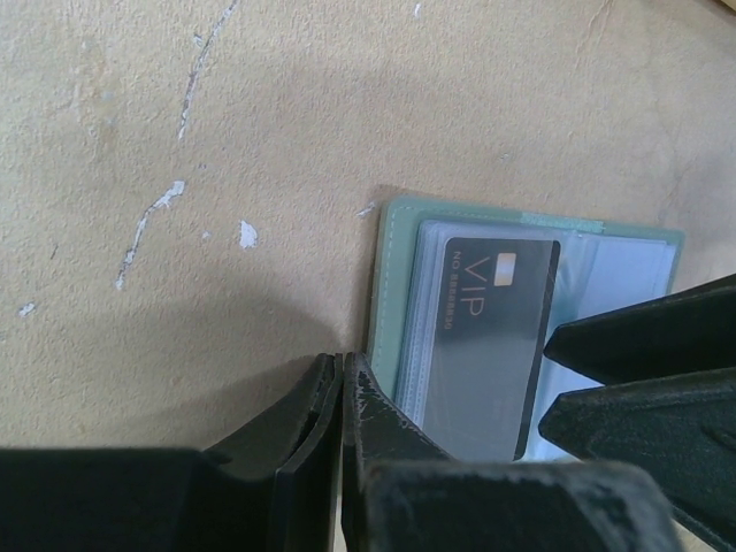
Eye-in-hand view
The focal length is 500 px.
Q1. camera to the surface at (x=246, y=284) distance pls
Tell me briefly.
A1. 135 millimeters.

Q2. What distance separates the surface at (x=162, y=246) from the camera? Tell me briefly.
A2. 123 millimeters.

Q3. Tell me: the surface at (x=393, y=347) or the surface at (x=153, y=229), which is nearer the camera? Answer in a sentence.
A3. That's the surface at (x=153, y=229).

